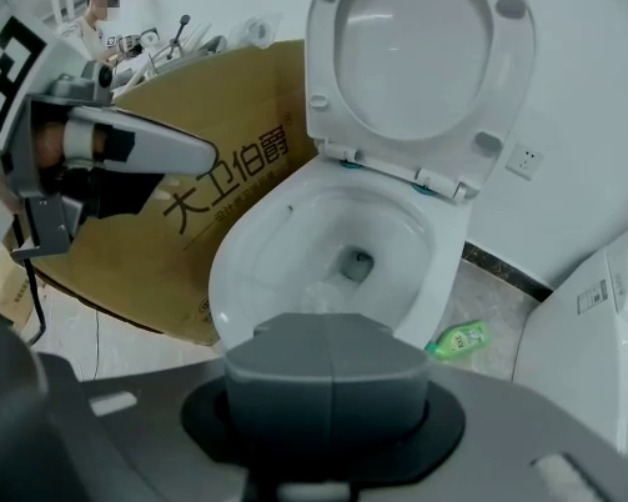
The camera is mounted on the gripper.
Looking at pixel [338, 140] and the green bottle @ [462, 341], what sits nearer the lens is pixel [338, 140].
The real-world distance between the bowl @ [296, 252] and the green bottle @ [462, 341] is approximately 567 mm.
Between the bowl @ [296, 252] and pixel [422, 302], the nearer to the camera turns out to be pixel [422, 302].
